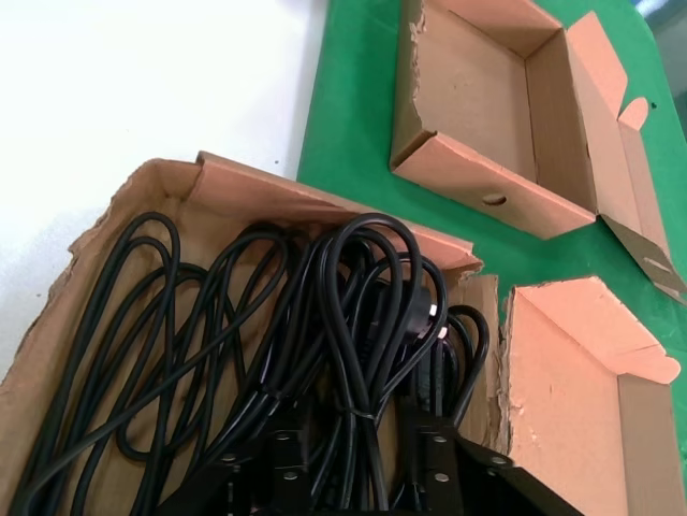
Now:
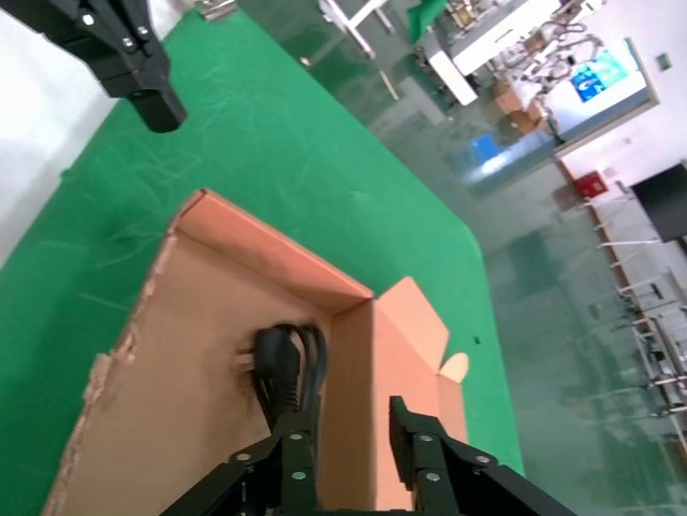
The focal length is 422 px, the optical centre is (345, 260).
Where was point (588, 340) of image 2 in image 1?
out of view
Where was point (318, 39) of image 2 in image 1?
out of view
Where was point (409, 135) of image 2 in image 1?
out of view
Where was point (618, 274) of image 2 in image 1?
out of view
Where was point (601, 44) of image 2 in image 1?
out of view
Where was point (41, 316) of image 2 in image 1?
[356, 26]
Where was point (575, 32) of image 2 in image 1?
out of view
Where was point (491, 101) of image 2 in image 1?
out of view
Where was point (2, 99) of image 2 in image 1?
out of view
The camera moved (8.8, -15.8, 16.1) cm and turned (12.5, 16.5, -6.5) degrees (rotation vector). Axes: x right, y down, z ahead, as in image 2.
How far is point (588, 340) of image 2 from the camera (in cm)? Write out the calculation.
In image 1: out of view, so can't triangulate
Depth ≈ 367.4 cm
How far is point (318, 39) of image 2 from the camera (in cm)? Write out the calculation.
In image 1: out of view, so can't triangulate
Depth ≈ 263.5 cm
